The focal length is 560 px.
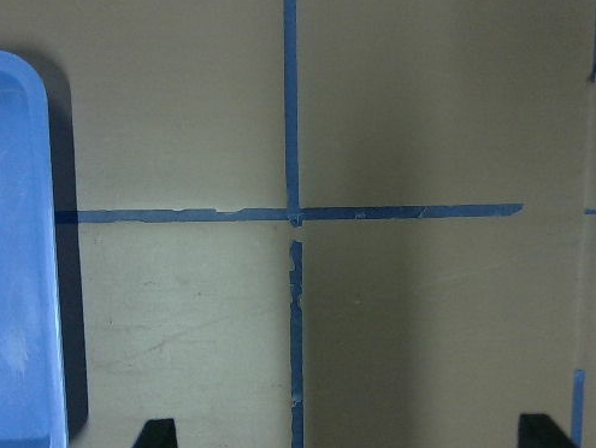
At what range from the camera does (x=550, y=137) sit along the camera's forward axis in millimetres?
445

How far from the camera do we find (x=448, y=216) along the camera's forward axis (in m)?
0.451

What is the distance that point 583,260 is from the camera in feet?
1.505

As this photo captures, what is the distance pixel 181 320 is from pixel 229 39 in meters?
0.227

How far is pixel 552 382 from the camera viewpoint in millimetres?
472

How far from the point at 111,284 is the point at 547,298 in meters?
0.357

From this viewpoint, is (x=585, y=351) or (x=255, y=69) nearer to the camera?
(x=255, y=69)

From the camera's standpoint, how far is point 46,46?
0.425 m

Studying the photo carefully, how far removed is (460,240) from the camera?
17.87 inches

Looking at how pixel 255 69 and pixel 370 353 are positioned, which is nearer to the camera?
pixel 255 69

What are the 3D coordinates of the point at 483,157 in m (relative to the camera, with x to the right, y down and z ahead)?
(0.148, -0.053, 0.446)

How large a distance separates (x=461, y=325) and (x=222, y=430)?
0.718ft

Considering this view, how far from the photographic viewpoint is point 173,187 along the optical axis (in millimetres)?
442

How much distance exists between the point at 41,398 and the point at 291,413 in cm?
20.7

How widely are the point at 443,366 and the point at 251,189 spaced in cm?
21.8

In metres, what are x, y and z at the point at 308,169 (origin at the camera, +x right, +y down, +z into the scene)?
(0.009, -0.043, 0.443)

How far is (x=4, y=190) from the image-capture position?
0.438 metres

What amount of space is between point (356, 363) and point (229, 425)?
120 millimetres

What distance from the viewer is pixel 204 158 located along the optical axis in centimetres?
44.0

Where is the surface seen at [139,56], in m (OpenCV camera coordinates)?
(-0.122, -0.129, 0.428)
